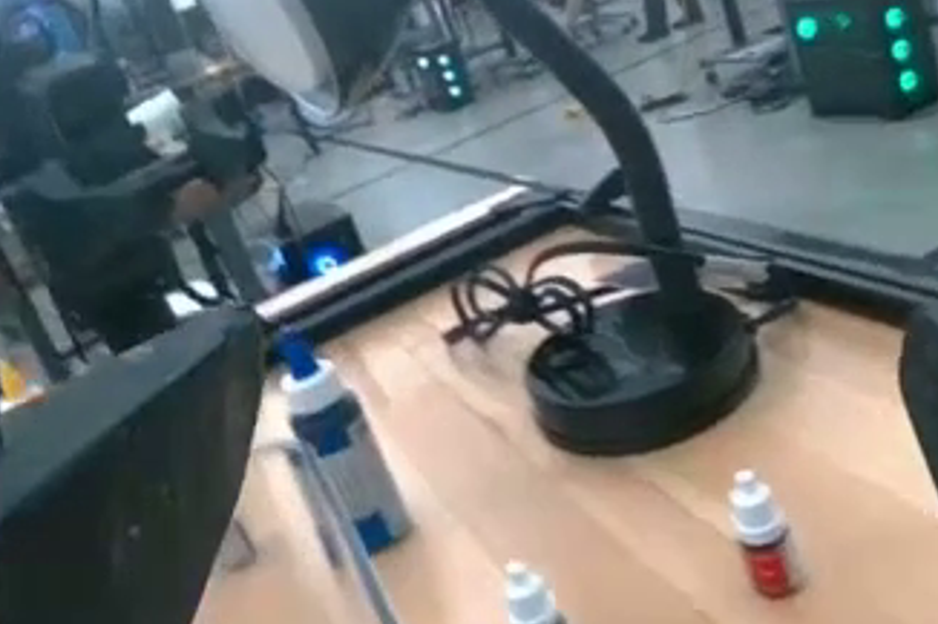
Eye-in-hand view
(1) Rotate the picture 90 degrees anticlockwise: which edge, top or bottom, is the small bottle located at column 775, row 567 now closer to?
Solution: Top
(2) To move the small bottle located at column 775, row 567 farther from the middle of the picture, which way would it have to go, right or left?
Solution: Right
(3) Which is nearer to bumping into the top border of the picture: the small bottle located at column 775, row 567 or the blue-topped bottle located at column 332, row 432?
Solution: The blue-topped bottle
